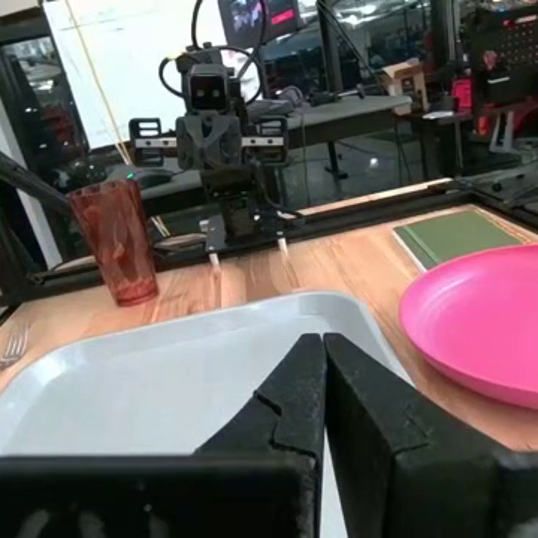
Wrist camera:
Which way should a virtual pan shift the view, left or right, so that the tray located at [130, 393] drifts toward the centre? left
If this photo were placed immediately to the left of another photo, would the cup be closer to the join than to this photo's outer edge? no
